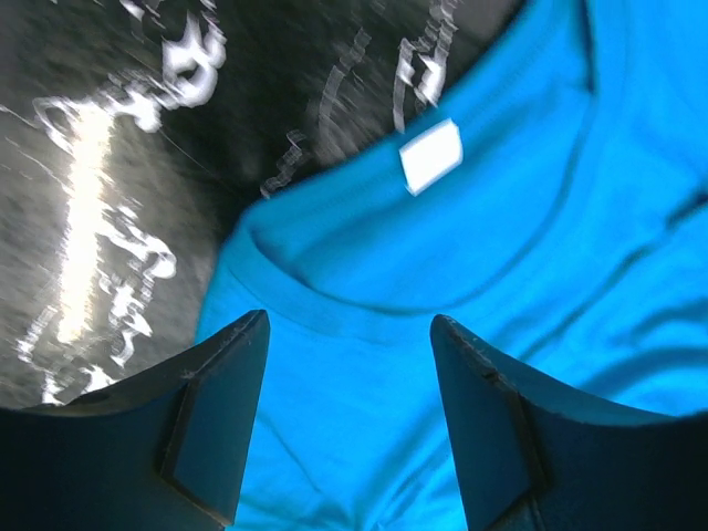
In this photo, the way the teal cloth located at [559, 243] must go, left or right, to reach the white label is left.
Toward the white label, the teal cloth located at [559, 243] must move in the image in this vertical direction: up.
